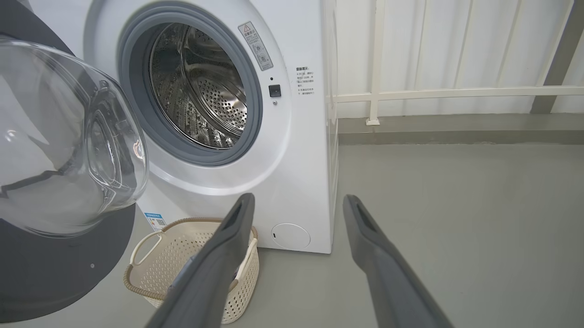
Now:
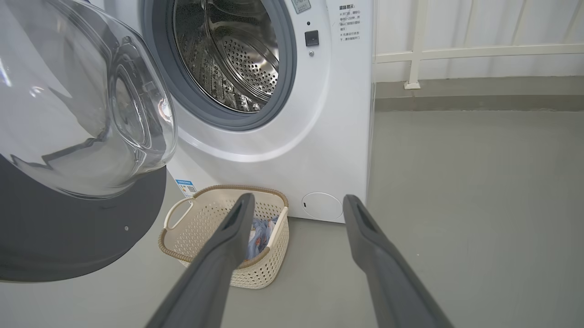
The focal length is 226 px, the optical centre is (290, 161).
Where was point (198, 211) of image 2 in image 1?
[167, 245]
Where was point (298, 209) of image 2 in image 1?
[267, 240]
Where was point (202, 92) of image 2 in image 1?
[176, 129]
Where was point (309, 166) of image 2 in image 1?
[276, 199]
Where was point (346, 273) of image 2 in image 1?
[313, 302]
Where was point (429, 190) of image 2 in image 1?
[389, 217]
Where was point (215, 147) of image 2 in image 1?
[187, 181]
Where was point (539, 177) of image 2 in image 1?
[482, 203]
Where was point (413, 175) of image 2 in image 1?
[375, 204]
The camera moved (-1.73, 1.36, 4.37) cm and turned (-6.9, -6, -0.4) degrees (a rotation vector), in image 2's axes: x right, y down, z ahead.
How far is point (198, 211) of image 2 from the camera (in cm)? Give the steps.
Match in image 1: (167, 245)
Lens distortion: small
With the camera's turn undone = (167, 245) rotated by (6.9, 6, 0.4) degrees = (199, 211)
Disparity in x = 199 − 198 = 1 px, too small to triangulate
Depth by eye ≈ 59.9 cm
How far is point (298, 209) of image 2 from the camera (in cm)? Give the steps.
Match in image 1: (267, 240)
Lens distortion: small
With the camera's turn undone = (267, 240) rotated by (6.9, 6, 0.4) degrees = (291, 210)
Disparity in x = 291 − 298 = -7 px, too small to triangulate
Depth by eye ≈ 59.2 cm
